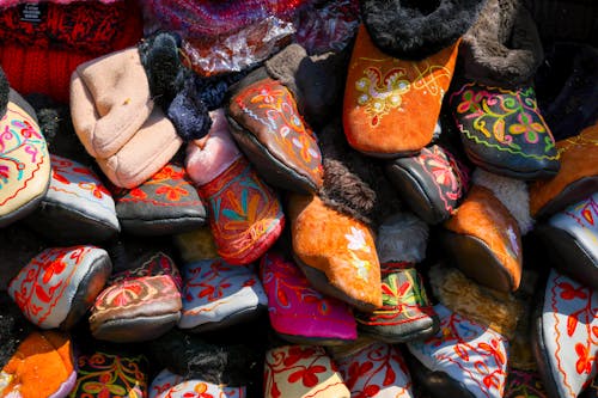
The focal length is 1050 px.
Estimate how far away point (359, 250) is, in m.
1.128
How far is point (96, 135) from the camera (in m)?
1.095
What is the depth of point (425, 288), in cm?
122.4
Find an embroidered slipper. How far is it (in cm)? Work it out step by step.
Position in the image: (233, 196)
Edges: (211, 112), (258, 257)
Size in the image = √((258 − 211)² + (257 − 112)²) = 152 px
Actual size ≈ 16.7 cm
Depth = focal length × actual size / size in the image = 1050 × 16.7 / 152 = 115.4 cm
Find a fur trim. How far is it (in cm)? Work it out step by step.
Position in the image: (475, 300)
Edges: (428, 274), (516, 323)
Size in the image = √((516 − 428)² + (323 − 274)²) = 101 px
Actual size ≈ 11.4 cm
Depth = focal length × actual size / size in the image = 1050 × 11.4 / 101 = 118.5 cm
